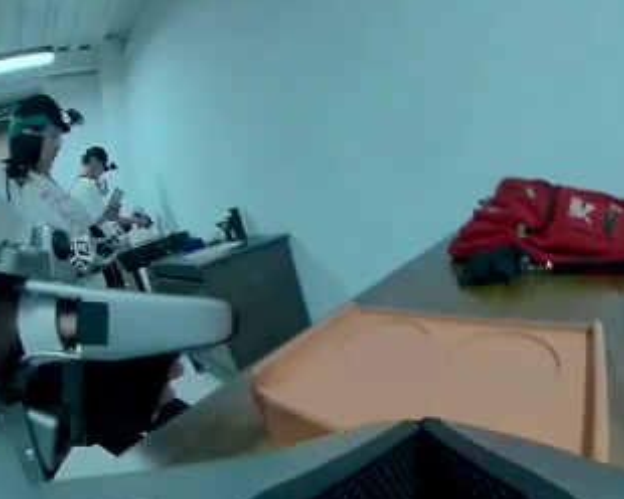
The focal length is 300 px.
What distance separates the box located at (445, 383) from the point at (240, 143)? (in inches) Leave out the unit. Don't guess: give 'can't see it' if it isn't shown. 63.4
